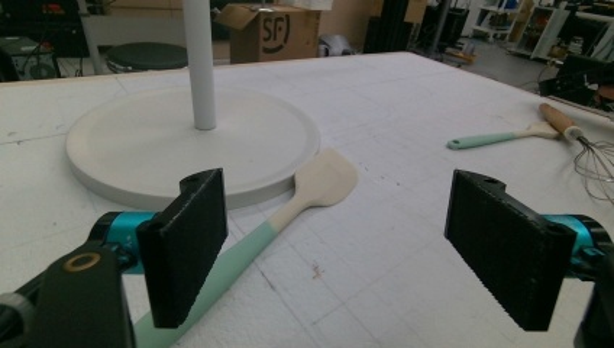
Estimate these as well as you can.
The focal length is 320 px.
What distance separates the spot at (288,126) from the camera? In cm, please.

Looks like 30.6 cm.

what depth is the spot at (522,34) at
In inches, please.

Depth: 148.1 in.

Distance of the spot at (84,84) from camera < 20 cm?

no

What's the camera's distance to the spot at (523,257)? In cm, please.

7.0 cm, roughly.

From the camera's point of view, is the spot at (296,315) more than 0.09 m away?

yes

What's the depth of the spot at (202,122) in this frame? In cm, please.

27.5 cm or so.

